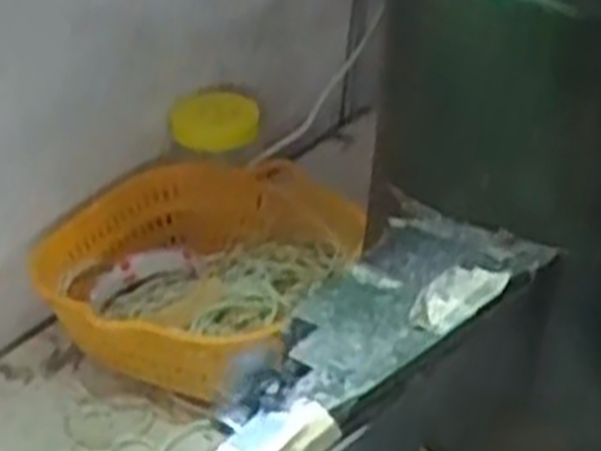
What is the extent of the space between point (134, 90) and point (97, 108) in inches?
1.52

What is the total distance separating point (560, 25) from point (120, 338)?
0.33 m

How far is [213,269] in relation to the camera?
72.3cm

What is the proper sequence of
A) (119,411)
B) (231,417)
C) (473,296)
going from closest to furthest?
(231,417), (473,296), (119,411)

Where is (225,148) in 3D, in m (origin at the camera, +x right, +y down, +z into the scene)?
(-0.056, -0.058, 0.806)

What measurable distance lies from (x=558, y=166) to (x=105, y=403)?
1.097 feet

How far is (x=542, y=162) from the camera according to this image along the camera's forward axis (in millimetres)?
589

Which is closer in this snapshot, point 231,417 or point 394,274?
point 231,417

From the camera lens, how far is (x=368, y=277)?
51.5 cm

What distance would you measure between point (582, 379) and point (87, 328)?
305 mm

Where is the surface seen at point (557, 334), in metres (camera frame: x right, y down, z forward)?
(0.147, 0.062, 0.612)

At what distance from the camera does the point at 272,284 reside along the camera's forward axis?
0.71 metres

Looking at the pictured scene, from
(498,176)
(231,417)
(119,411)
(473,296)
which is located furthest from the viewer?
(119,411)

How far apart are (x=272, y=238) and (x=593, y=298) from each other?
0.28 m

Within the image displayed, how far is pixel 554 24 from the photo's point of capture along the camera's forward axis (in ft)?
1.62

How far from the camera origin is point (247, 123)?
813 millimetres

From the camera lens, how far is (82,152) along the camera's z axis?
795mm

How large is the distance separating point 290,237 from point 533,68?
295mm

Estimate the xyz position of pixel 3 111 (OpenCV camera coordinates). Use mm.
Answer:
(-198, -76, 719)

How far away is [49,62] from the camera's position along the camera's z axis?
0.74m

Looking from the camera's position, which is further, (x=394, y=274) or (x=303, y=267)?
(x=303, y=267)

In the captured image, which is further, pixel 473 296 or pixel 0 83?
pixel 0 83

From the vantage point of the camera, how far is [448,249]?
530 mm
